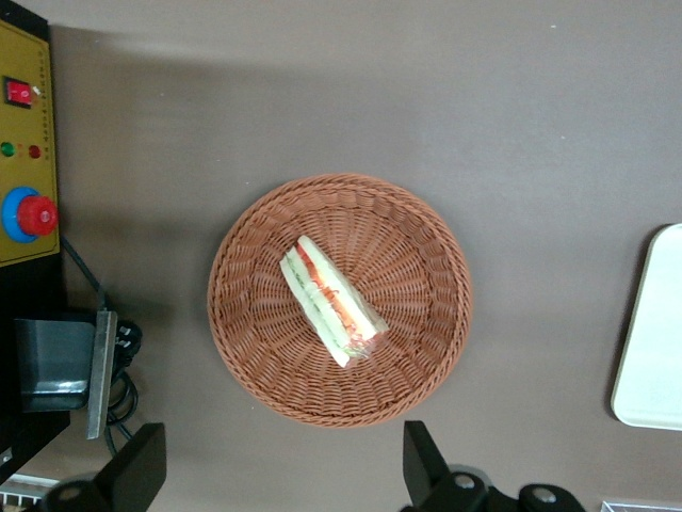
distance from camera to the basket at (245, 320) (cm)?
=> 49.9 cm
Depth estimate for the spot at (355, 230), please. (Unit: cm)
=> 48.4 cm
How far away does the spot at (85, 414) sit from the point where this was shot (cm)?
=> 54.5 cm
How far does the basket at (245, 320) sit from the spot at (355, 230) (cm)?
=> 17.0 cm
